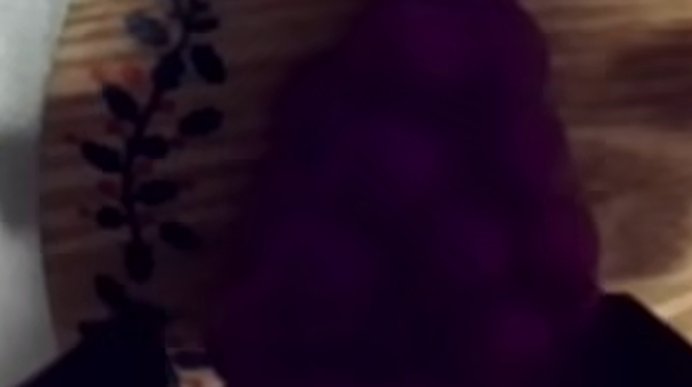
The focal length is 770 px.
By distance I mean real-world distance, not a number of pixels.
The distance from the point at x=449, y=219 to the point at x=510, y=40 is 2.7 centimeters.
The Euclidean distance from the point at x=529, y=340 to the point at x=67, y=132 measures 8.6 centimeters.
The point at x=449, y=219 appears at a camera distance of 10.2 centimeters.
